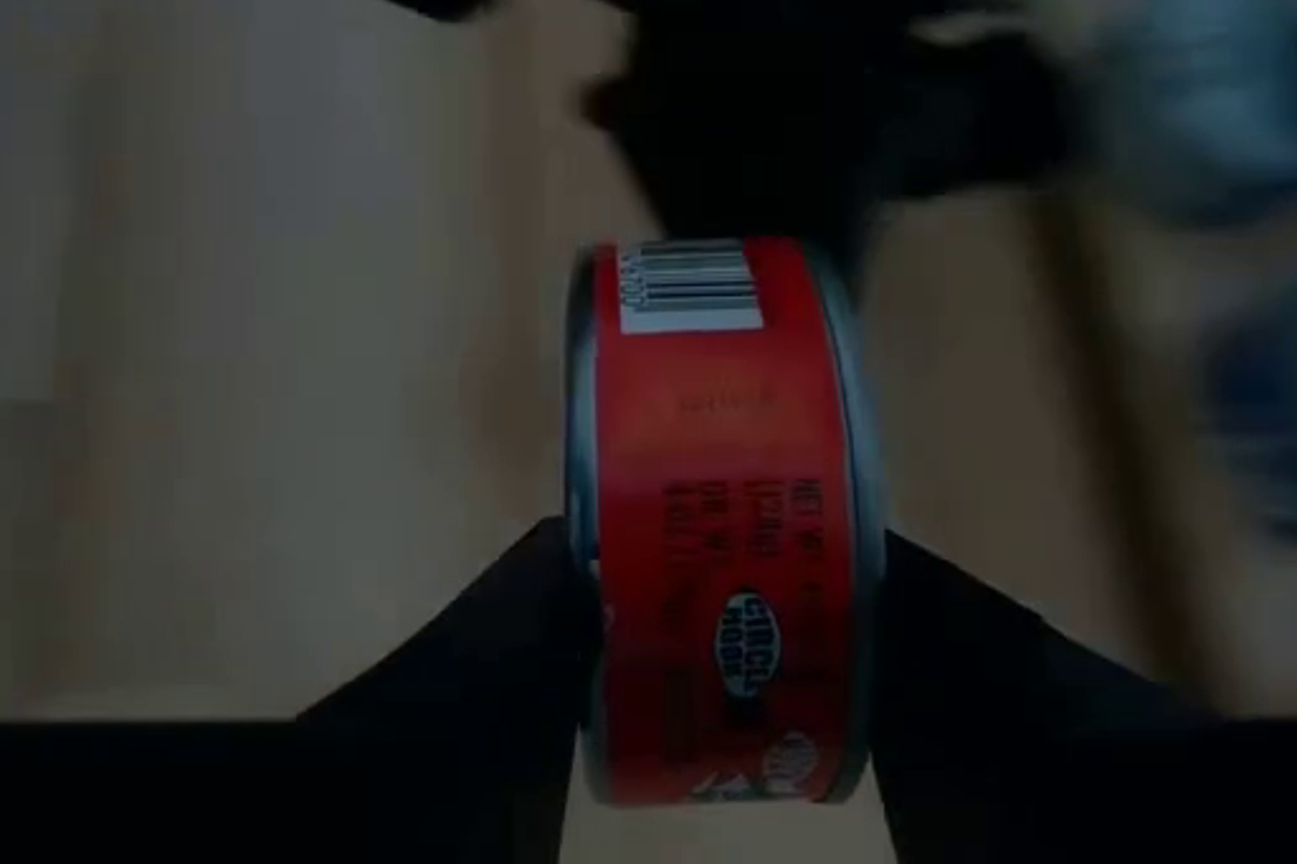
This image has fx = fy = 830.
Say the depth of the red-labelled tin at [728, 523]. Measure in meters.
Close to 0.08 meters.
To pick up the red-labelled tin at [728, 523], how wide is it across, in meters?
I'd say 0.03 meters.
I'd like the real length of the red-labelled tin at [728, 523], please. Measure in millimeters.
It's about 64 millimeters long.
